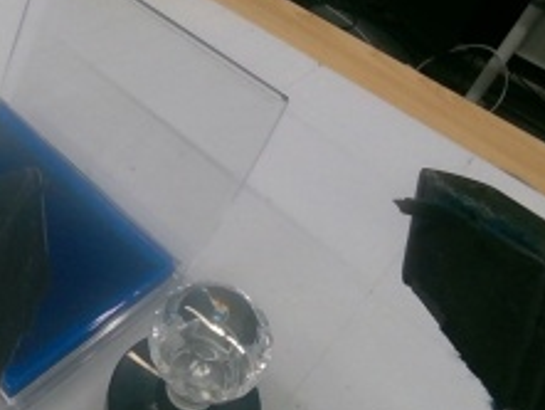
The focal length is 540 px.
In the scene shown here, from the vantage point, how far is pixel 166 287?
0.221 m

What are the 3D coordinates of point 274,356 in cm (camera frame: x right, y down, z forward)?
(0.0, 6.3, 22.7)

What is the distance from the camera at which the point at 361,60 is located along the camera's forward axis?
0.453 m

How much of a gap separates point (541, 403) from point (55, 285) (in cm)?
17.1

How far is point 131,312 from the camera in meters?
0.207

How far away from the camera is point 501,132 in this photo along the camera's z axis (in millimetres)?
434

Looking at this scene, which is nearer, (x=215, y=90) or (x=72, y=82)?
(x=215, y=90)

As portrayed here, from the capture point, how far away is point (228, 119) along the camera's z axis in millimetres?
211

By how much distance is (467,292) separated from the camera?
0.295ft

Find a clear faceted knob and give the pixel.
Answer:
[205,339]

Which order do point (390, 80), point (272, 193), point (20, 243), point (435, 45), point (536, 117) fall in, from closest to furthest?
point (20, 243) → point (272, 193) → point (390, 80) → point (536, 117) → point (435, 45)

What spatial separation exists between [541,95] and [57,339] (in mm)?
1683

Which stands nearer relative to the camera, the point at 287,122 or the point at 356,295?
the point at 356,295

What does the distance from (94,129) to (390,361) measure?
0.169 metres

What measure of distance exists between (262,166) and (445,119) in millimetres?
183

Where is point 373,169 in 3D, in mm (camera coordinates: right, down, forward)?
(58, -21, 331)

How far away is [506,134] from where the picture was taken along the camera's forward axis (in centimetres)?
43.4

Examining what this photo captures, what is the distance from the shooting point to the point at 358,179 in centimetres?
32.1
